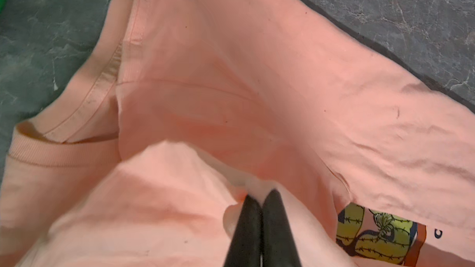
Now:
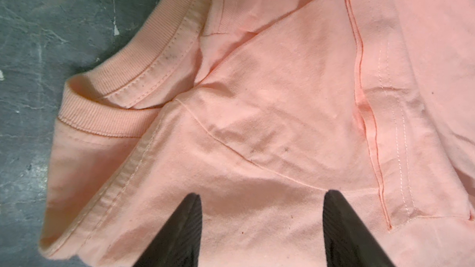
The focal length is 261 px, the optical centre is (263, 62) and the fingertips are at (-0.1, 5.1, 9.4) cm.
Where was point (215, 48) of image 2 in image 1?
[126, 92]
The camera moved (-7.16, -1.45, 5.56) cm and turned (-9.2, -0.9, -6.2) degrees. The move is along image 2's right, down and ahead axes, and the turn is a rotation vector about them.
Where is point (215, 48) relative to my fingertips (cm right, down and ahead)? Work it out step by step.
In image 1: (126, 92)
Lens distortion: small
Without the rotation = (126, 92) rotated by (9.2, 0.9, 6.2) degrees = (131, 35)
Disparity in x = 131 − 215 = -84 px
Pixels from centre = 131 − 263 = -132 px
Depth = (focal length × move right − pixels from centre × move ahead) ÷ disparity = (261 × (-7.16) − (-132) × 5.56) ÷ (-84) = (-1868.76 − (-733.92)) ÷ (-84) = -1134.84 ÷ (-84) = 13.5 cm
Right of the camera = (x − centre x) × depth ÷ focal length = (215 − 263) × 13.5 ÷ 261 = -2.5 cm
Down from the camera = (y − centre y) × depth ÷ focal length = (48 − 62) × 13.5 ÷ 261 = -0.7 cm
From the fingertips = (right, down, depth) − fingertips = (-2.5, -0.7, 13.5) − (-0.1, 5.1, 9.4) = (-2.4, -5.8, 4.1) cm
Would the fingertips close on that exact spot? no
